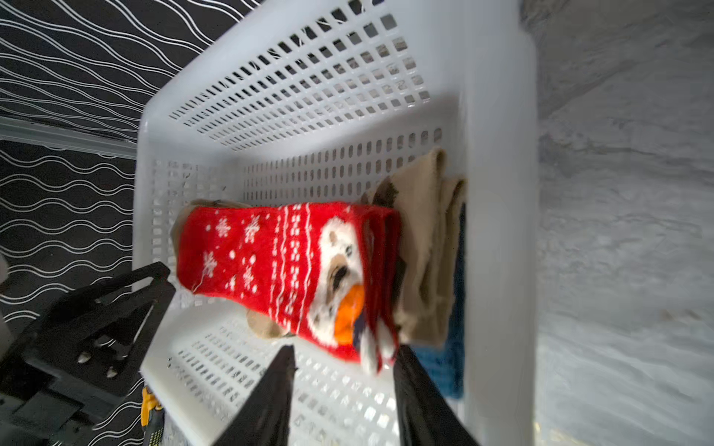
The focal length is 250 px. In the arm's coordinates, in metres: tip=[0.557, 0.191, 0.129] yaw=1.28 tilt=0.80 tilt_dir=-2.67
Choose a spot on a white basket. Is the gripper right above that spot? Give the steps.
White basket: pixel (398, 78)
Going straight down, the gripper lands at: (365, 351)
Gap right in the image: about -0.008 m (measured in the arm's xy plane; from this camera angle, the point appears right of the landing spot)
Gap up in the image: about 0.143 m
Image right, in the arm's axes = (cos(yaw), sin(yaw)) = (cos(1.28), sin(1.28)) = (0.287, 0.958)
Image up, in the arm's axes = (-sin(yaw), cos(yaw)) = (-0.958, 0.287)
Move = gap right * image right + gap up * image up = -0.008 * (0.287, 0.958) + 0.143 * (-0.958, 0.287) = (-0.139, 0.033) m
Target = tip + move = (0.557, 0.191) + (-0.139, 0.033) = (0.418, 0.224) m
Length of the move = sqrt((-0.139)^2 + 0.033^2) = 0.143 m
Lined up (within 0.02 m)? 0.143 >= 0.02, so no
